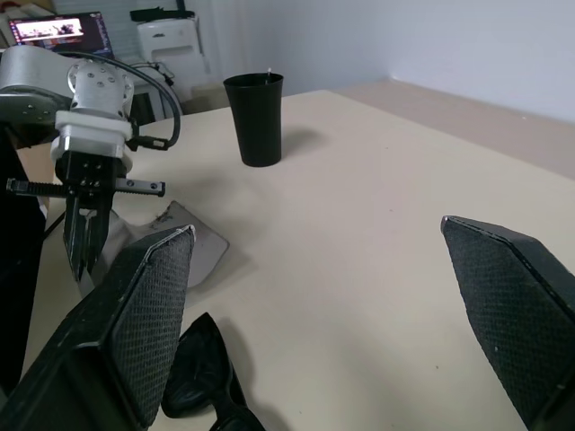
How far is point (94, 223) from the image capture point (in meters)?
0.294

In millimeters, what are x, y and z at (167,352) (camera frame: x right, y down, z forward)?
(-26, 30, 78)

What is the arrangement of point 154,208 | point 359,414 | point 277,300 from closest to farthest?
point 359,414 → point 277,300 → point 154,208

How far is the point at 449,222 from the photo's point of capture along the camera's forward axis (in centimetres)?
9.8

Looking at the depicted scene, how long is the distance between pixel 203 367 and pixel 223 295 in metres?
0.077

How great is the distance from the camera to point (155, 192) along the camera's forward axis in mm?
324

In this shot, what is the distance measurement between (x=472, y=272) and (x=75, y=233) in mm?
293

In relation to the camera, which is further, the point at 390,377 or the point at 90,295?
the point at 390,377

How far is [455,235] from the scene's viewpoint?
0.313ft

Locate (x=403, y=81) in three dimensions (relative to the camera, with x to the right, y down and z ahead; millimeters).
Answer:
(282, -316, 828)

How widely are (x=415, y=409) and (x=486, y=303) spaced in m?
0.154

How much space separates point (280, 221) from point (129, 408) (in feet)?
1.061

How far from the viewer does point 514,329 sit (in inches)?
2.76

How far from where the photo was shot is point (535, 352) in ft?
0.211

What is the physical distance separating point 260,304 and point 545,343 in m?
0.239

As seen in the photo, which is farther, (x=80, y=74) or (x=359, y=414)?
(x=80, y=74)

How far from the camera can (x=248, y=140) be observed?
0.483m

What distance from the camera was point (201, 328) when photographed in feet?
0.824

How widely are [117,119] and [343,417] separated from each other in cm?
29.2

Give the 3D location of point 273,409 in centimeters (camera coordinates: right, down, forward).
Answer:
(-0.6, 11.7, 21.1)

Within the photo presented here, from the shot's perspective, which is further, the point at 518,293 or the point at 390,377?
the point at 390,377

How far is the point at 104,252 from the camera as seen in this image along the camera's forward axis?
0.330 m

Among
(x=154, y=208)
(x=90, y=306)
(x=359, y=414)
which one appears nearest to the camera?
(x=90, y=306)
